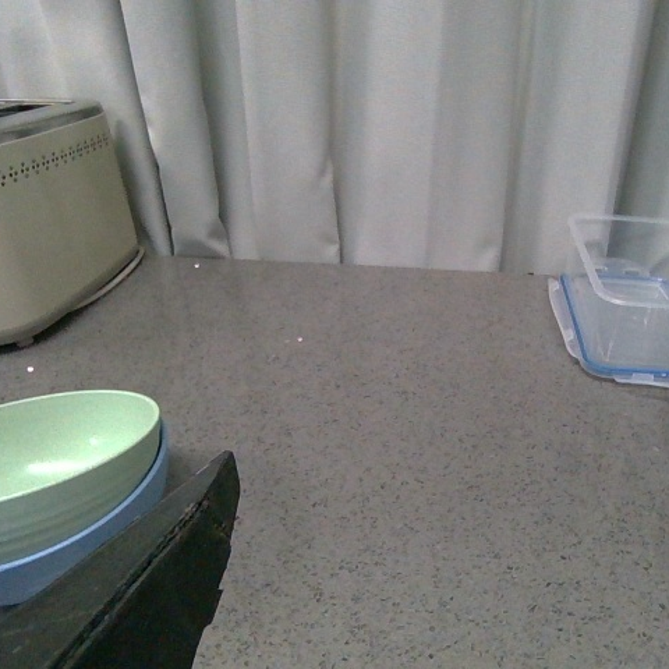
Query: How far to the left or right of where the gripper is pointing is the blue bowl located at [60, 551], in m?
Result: Left 0.17 meters.
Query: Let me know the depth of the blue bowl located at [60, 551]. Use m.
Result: 0.25 meters.
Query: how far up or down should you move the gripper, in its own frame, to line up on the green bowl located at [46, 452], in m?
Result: Down 0.16 meters.
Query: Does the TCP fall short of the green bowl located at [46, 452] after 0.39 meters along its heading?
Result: No.
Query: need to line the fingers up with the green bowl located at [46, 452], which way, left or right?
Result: Left.
